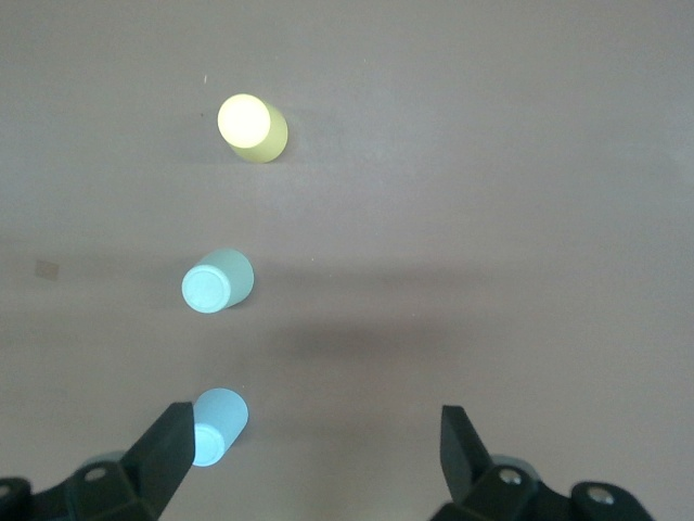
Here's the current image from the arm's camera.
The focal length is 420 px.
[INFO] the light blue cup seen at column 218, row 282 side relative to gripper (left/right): Left
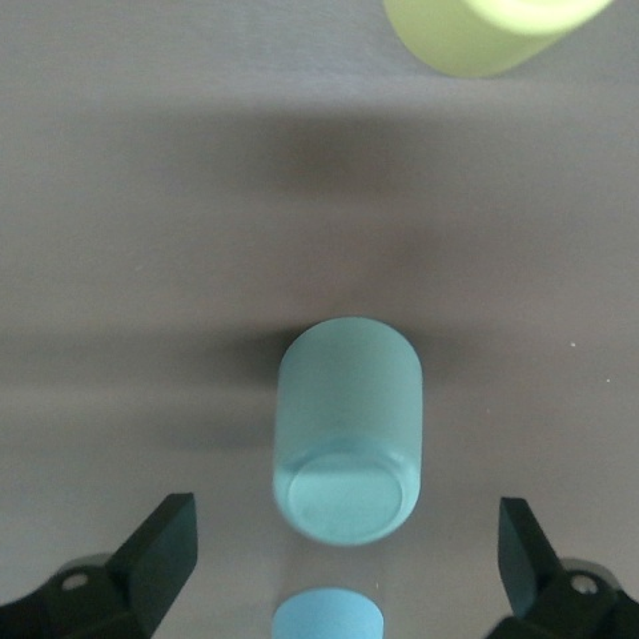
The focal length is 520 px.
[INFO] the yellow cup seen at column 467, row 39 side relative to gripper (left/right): Right
